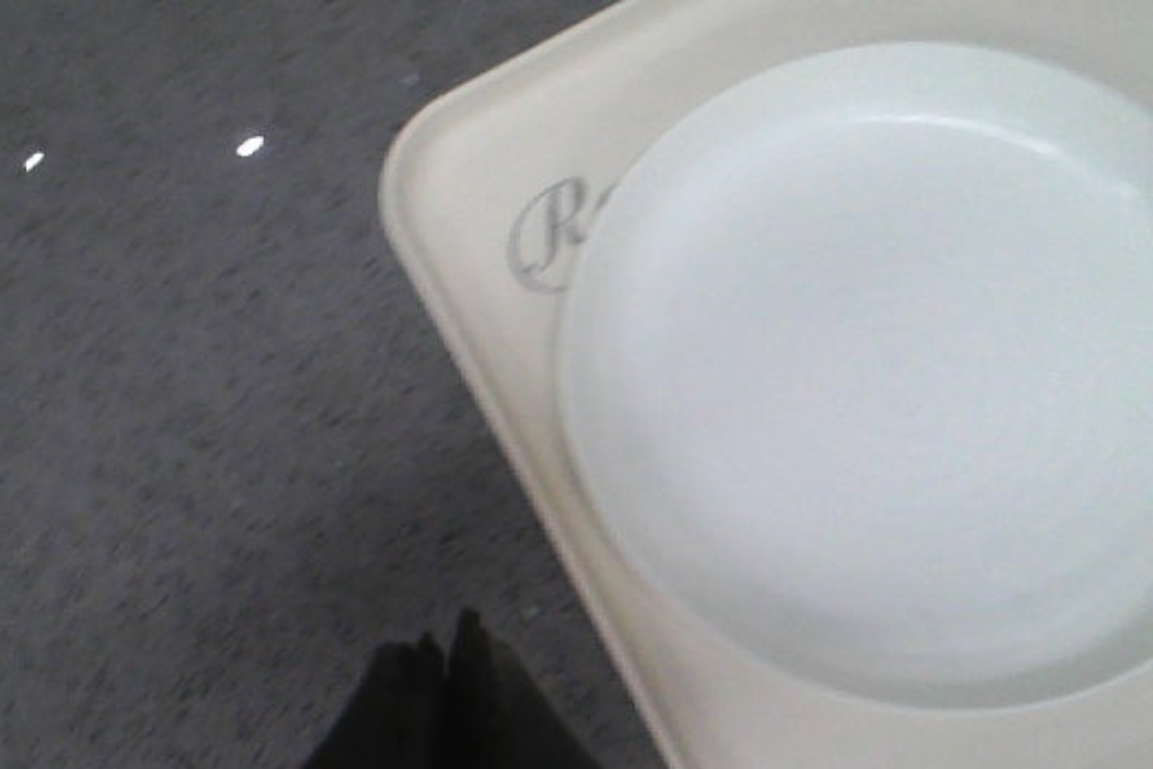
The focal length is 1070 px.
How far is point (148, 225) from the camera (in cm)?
35.6
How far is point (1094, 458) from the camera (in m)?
0.290
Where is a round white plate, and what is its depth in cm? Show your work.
Location: (857, 335)
Edge pixels: (855, 49), (855, 691)
Apparent size = 691 - 49 = 642 px
Actual size: about 17.7 cm
Depth = focal length * actual size / apparent size = 1070 * 17.7 / 642 = 29.5 cm
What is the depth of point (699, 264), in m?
0.318
